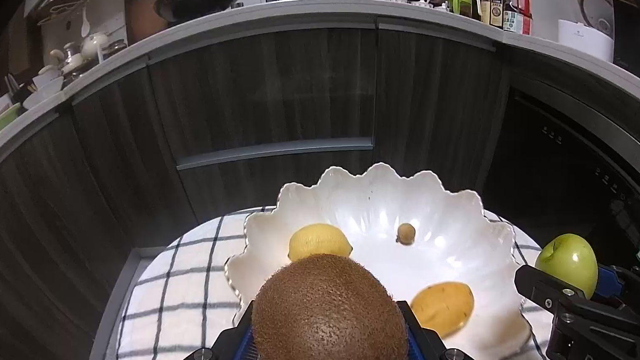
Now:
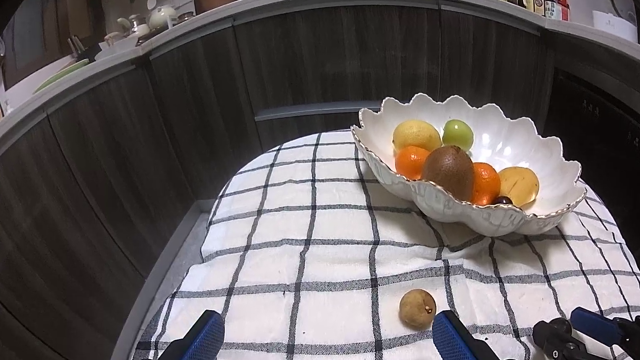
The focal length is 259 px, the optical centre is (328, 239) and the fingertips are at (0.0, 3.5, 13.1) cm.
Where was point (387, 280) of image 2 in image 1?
out of view
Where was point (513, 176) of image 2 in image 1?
[433, 304]
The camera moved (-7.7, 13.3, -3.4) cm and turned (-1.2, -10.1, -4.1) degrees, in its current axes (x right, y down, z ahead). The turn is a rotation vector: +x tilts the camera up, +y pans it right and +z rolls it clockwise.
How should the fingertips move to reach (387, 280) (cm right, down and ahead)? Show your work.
Match in image 1: out of view, so can't triangulate
Estimated depth ≈ 19.8 cm
Right of the camera ≈ 4.7 cm
Down from the camera ≈ 3.2 cm
From the fingertips = (right, down, depth) - fingertips = (4.7, 3.2, 19.8) - (0.0, 3.5, 13.1) = (4.7, -0.3, 6.7) cm
Would the fingertips close on that exact spot? no
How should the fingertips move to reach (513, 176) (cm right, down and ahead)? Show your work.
Match in image 1: (433, 304)
Lens distortion: too large to triangulate
Estimated depth ≈ 22.2 cm
Right of the camera ≈ 20.1 cm
Down from the camera ≈ -6.8 cm
From the fingertips = (right, down, depth) - fingertips = (20.1, -6.8, 22.2) - (0.0, 3.5, 13.1) = (20.1, -10.3, 9.1) cm
Would the fingertips close on that exact spot? no
